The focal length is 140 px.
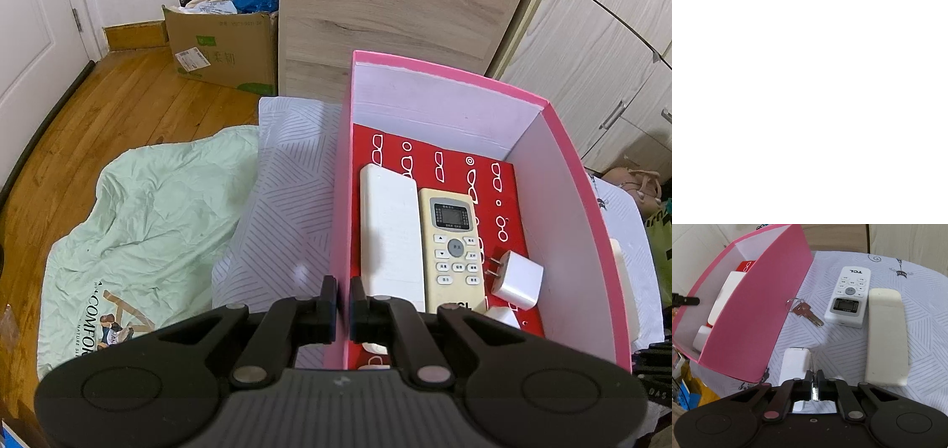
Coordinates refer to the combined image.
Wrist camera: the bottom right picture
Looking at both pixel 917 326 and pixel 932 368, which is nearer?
pixel 932 368

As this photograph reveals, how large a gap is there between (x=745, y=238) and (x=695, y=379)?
95.0 centimetres

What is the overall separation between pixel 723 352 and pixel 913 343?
0.763 ft

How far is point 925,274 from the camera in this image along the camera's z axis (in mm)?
195

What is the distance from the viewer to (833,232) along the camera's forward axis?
1.628 feet

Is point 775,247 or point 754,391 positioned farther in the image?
point 775,247

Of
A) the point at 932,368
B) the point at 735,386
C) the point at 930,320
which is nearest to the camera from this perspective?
the point at 932,368

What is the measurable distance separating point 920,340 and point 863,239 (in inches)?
20.66

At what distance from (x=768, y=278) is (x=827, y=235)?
52.7 cm

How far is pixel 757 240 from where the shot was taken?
27.0cm

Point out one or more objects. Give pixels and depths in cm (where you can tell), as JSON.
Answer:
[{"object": "ring", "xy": [787, 302]}, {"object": "cream bar", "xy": [886, 337], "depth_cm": 15.5}, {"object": "white TCL remote", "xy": [848, 297], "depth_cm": 20.1}, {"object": "white block", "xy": [794, 365], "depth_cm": 18.4}, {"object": "pink box", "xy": [754, 316], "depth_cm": 16.6}]

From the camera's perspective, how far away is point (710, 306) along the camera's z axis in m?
0.274

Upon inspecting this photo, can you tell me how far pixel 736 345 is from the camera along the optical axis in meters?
0.146

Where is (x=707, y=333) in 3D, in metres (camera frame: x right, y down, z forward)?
(-0.203, -0.008, 0.229)

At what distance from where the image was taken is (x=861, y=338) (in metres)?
0.182

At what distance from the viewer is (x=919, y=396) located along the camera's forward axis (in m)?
0.123

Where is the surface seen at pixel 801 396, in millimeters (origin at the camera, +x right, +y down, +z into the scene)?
(-6, 40, 90)

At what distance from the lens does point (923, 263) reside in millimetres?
391
